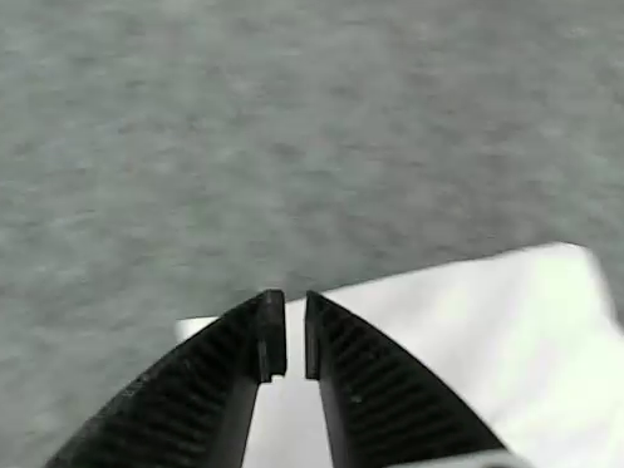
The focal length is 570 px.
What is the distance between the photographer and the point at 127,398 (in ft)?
0.310

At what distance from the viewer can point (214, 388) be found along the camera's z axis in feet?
0.325

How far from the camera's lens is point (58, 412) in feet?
0.592

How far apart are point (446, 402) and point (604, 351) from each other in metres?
0.170

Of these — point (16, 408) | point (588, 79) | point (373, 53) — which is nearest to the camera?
point (16, 408)

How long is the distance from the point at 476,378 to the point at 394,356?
12.7 centimetres

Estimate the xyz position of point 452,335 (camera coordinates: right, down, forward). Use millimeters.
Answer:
(54, 39, 221)

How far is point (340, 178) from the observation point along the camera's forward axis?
21.2 centimetres

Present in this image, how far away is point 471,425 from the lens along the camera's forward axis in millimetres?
89

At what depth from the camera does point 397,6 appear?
22.3 centimetres

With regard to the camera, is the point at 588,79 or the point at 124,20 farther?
the point at 588,79

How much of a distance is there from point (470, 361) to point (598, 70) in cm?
14.1

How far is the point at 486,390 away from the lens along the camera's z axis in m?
0.220

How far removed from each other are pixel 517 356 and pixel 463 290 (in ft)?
0.114

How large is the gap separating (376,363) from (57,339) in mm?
118

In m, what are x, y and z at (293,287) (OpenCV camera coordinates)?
(-0.007, 0.019, 0.204)

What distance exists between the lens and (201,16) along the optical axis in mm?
199

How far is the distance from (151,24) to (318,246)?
96 mm

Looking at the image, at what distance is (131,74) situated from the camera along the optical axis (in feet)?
0.627

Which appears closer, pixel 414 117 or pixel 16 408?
pixel 16 408

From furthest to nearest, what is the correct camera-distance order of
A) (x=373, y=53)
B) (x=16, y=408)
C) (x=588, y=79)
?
1. (x=588, y=79)
2. (x=373, y=53)
3. (x=16, y=408)

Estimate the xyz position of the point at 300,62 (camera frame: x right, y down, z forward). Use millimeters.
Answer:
(-4, -64, 209)

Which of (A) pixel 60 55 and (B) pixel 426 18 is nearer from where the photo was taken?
(A) pixel 60 55
